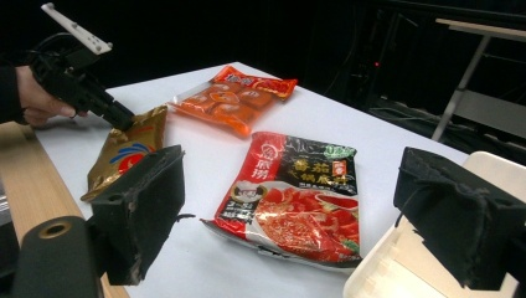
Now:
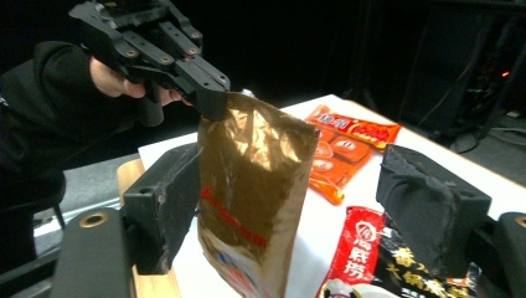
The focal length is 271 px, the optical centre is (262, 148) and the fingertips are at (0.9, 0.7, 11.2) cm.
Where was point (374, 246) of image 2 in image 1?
[276, 159]
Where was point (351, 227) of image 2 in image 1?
[257, 148]
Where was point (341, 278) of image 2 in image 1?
[249, 180]
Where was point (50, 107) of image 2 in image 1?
out of view
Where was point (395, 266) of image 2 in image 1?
[294, 171]
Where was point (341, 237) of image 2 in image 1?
[248, 154]
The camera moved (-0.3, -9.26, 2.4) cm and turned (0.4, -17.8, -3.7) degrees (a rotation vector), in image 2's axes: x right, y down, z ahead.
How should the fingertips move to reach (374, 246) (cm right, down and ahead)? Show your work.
Same point in image 1: (276, 159)
Lens distortion: small
Without the rotation = (276, 159) rotated by (-0.4, 17.8, 3.7) degrees = (364, 166)
Parallax in y = 166 - 246 = -80 px
Pixels from centre = 166 - 148 = 18 px
Depth = (focal length × move down - pixels from centre × move ahead) / parallax = (271 × (-9.26) - 18 × 2.4) / (-80) = (-2509.46 - 43.2) / (-80) = -2552.66 / (-80) = 31.9 cm
Right of the camera = (x - centre x) × depth / focal length = (374 - 262) × 31.9 / 271 = 13.2 cm
Down from the camera = (y - centre y) × depth / focal length = (246 - 148) × 31.9 / 271 = 11.5 cm
From the fingertips = (right, down, depth) - fingertips = (13.2, 11.5, 31.9) - (0.9, 0.7, 11.2) = (12.3, 10.8, 20.7) cm
Between the fingers? no
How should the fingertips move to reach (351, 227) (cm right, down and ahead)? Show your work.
Same point in image 1: (257, 148)
Lens distortion: small
Without the rotation = (257, 148) rotated by (-0.4, 17.8, 3.7) degrees = (343, 152)
Parallax in y = 152 - 227 = -75 px
Pixels from centre = 152 - 148 = 4 px
Depth = (focal length × move down - pixels from centre × move ahead) / parallax = (271 × (-9.26) - 4 × 2.4) / (-75) = (-2509.46 - 9.6) / (-75) = -2519.06 / (-75) = 33.6 cm
Right of the camera ≈ 11.2 cm
Down from the camera ≈ 9.9 cm
From the fingertips = (right, down, depth) - fingertips = (11.2, 9.9, 33.6) - (0.9, 0.7, 11.2) = (10.3, 9.2, 22.4) cm
Between the fingers? no
